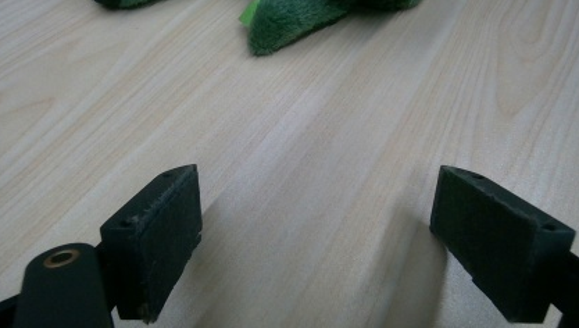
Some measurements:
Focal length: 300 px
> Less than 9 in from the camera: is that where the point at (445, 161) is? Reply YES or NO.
YES
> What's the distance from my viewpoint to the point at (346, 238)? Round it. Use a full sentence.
The camera is separated from the point at (346, 238) by 4 in.
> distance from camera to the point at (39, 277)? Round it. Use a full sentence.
From the viewpoint of this photo, the point at (39, 277) is 2 in away.
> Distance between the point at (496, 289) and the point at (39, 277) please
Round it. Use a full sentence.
The vector from the point at (496, 289) to the point at (39, 277) has a length of 3 in.
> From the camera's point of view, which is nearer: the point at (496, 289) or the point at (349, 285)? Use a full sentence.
Of the two, the point at (496, 289) and the point at (349, 285), the one nearest the camera is the point at (496, 289).
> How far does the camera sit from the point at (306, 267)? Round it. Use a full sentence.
The image puts the point at (306, 267) at a depth of 4 in.
